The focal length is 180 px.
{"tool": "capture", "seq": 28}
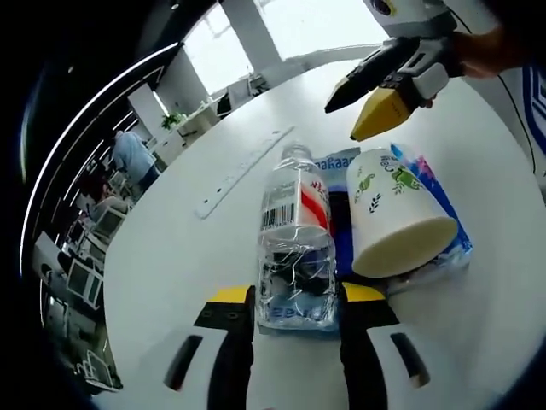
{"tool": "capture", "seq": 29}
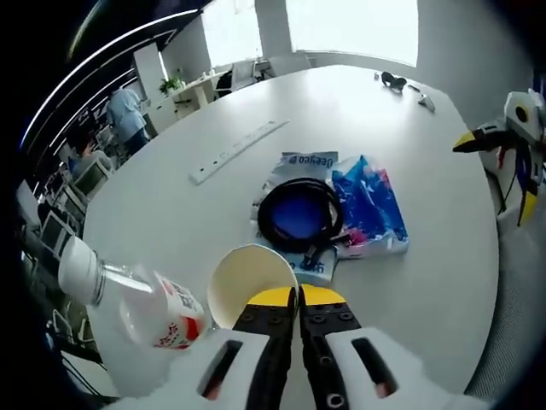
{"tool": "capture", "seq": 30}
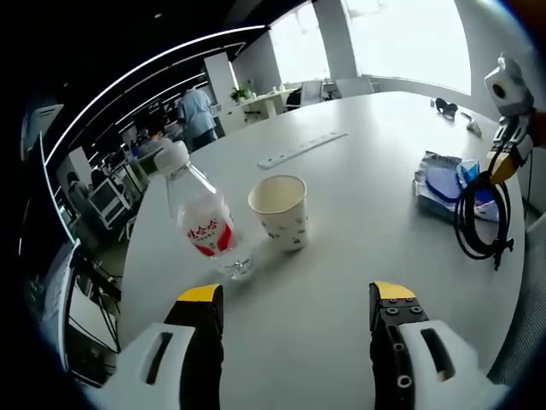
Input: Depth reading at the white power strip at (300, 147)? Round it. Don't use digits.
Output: Forty-nine centimetres.
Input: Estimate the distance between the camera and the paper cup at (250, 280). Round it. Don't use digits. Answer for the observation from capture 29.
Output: Thirteen centimetres.
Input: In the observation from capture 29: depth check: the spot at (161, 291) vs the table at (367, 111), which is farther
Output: The table at (367, 111).
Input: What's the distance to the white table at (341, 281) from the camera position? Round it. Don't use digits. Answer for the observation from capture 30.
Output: Nineteen centimetres.
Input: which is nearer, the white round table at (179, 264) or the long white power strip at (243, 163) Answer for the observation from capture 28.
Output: The white round table.
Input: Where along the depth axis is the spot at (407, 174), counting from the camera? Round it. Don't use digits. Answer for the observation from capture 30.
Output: Thirty-one centimetres.
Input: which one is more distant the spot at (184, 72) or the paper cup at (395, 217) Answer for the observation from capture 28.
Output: The spot at (184, 72).
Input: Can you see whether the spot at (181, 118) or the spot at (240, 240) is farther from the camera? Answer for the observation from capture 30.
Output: The spot at (181, 118).
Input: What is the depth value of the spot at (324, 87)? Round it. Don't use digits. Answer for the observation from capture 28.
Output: Fifty-eight centimetres.
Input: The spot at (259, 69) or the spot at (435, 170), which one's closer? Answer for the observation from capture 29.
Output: The spot at (435, 170).
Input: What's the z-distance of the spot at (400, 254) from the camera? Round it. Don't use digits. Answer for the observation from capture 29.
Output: Nineteen centimetres.
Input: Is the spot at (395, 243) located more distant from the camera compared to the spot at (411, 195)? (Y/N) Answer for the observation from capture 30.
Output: N.
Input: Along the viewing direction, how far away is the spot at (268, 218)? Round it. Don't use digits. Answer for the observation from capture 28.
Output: Thirteen centimetres.
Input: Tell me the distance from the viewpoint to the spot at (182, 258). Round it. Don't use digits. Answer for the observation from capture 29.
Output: Twenty-two centimetres.
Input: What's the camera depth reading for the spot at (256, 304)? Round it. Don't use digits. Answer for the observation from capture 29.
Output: Eight centimetres.
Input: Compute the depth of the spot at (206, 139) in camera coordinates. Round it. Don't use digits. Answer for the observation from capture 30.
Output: Two hundred twenty-seven centimetres.
